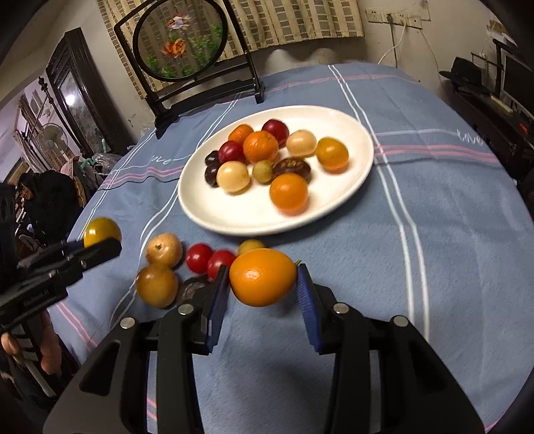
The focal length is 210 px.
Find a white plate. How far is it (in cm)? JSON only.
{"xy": [251, 214], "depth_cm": 22.4}
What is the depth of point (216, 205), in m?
0.25
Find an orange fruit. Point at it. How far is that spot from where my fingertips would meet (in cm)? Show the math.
Where the fingertips would meet: pixel (266, 275), depth: about 12.9 cm
Orange fruit: pixel (262, 274), depth: about 10.5 cm
Forward = object depth - fingertip depth = 10.5 - 12.9 = -2.4 cm
Right of the fingertips: about -0.2 cm
Down from the fingertips: about -0.7 cm
Distance = sqrt(forward^2 + right^2 + down^2) = sqrt((-2.4)^2 + (-0.2)^2 + (-0.7)^2) = 2.5 cm
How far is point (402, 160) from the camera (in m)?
0.20
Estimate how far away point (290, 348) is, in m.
0.13
